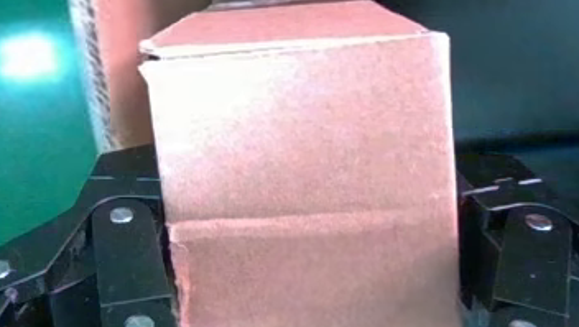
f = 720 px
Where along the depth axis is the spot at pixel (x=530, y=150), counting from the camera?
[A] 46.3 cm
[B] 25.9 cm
A
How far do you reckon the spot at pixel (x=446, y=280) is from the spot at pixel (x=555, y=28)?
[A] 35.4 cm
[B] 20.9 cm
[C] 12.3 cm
A
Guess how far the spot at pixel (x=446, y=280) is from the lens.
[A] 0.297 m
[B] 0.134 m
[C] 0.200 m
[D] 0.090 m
B
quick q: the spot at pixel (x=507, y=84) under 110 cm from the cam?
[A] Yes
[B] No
A
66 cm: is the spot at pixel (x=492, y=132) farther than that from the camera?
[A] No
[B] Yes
A
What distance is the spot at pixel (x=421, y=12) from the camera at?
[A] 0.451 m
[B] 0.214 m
A
